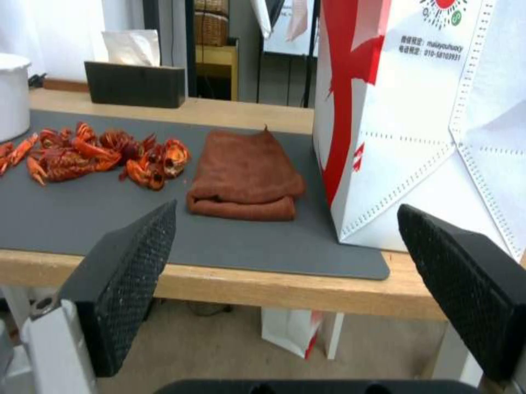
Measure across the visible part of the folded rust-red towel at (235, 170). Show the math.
True size ~ 15.5 cm
Edges: (197, 167), (302, 177)
Size in the image = sqrt((302 - 197)**2 + (177 - 167)**2) = 105 px
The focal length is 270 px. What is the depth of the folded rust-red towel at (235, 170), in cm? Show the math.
Depth = focal length * true size / size in the image = 270 * 15.5 / 105 = 39.9 cm
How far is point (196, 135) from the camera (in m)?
0.556
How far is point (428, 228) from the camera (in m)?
0.100
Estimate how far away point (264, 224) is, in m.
0.318
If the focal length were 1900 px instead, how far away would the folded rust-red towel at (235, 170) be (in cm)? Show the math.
Depth = focal length * true size / size in the image = 1900 * 15.5 / 105 = 280.5 cm
